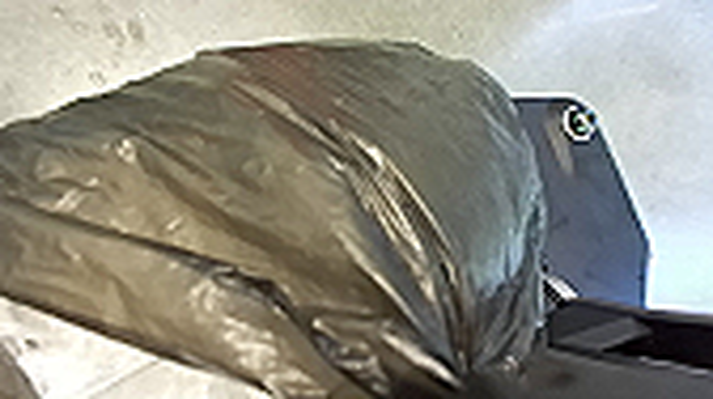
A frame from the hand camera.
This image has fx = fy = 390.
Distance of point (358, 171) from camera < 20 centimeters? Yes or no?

yes

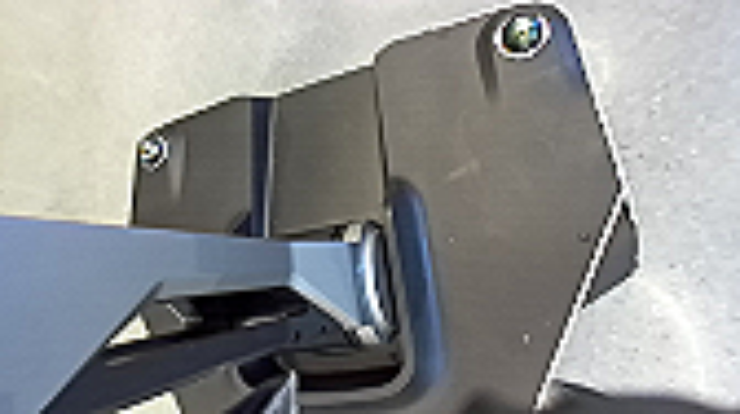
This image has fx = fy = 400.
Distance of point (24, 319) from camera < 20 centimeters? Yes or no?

yes

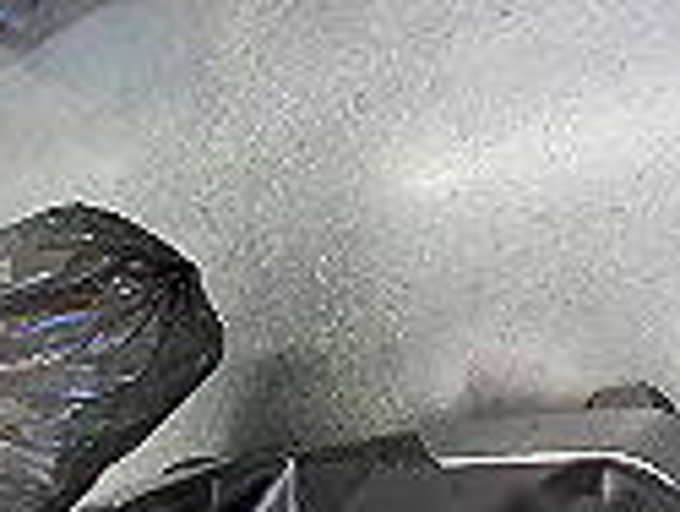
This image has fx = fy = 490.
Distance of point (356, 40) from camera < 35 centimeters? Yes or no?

no

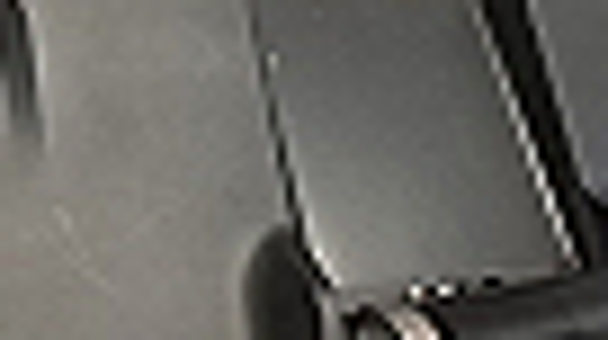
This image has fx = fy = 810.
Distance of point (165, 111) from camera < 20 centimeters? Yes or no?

no

